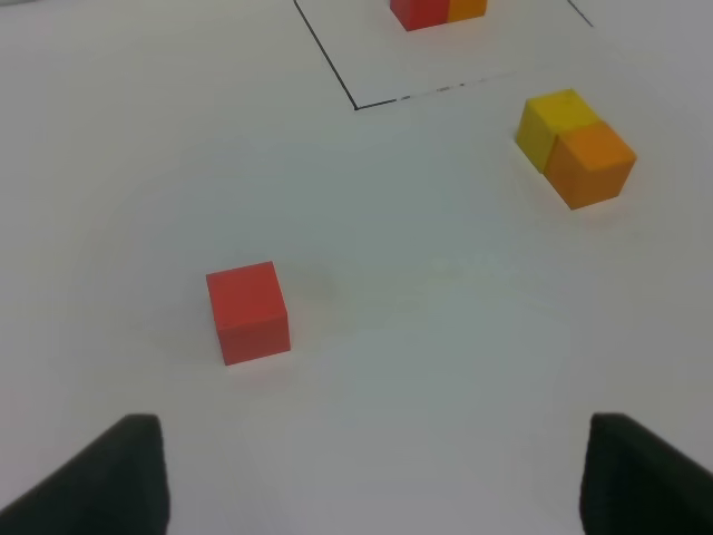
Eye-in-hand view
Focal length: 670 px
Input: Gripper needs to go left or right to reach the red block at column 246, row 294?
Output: Left
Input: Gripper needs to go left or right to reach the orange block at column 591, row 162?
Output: Right
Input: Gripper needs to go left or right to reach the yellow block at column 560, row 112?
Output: Right
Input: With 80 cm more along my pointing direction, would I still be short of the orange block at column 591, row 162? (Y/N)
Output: N
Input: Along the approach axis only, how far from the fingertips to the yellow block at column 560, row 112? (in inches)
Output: Around 15.3 in
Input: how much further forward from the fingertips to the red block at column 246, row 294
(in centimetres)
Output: Around 24.9 cm
